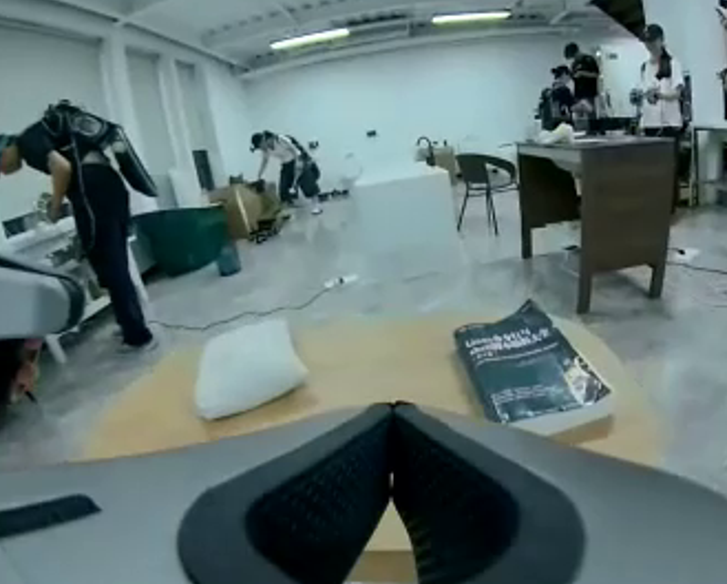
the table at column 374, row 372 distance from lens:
0.62 m.
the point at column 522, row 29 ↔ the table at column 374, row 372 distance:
5.38 m.
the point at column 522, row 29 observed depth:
3.55 m.
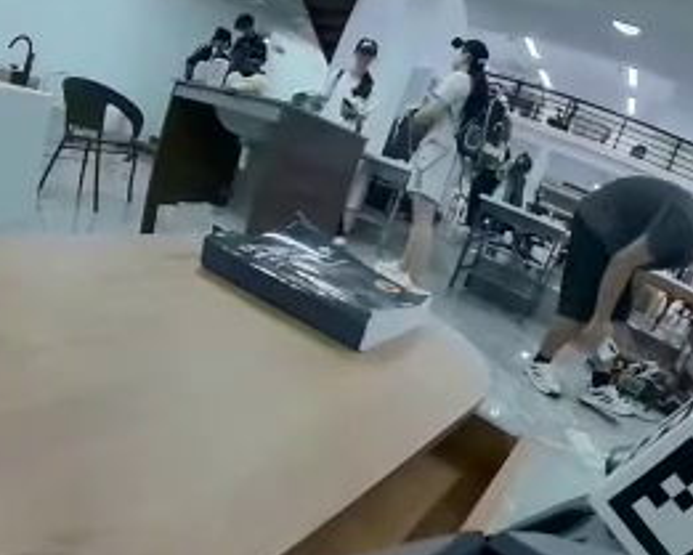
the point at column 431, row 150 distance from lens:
2.35 m.
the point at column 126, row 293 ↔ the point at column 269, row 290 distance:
0.15 m.
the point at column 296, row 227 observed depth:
0.62 m.
